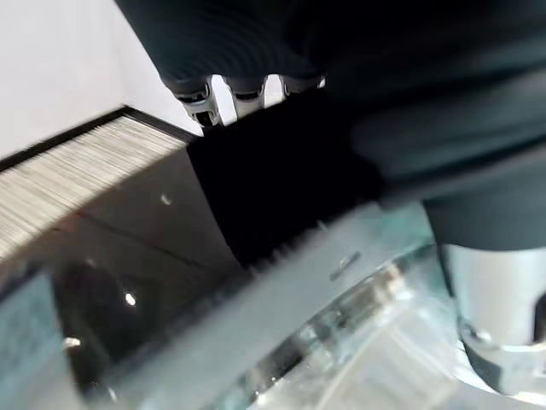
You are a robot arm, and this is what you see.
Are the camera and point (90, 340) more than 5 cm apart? yes
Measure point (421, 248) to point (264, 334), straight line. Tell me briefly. The 3D distance between point (421, 248) and point (264, 334) comes to 8.0 cm.
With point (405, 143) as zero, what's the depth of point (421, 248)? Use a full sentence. The depth offset of point (421, 248) relative to point (405, 143) is 5.2 cm.
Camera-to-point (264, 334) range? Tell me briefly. The depth of point (264, 334) is 12.2 cm.
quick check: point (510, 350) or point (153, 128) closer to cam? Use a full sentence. Between point (510, 350) and point (153, 128), the one closer to the camera is point (510, 350).
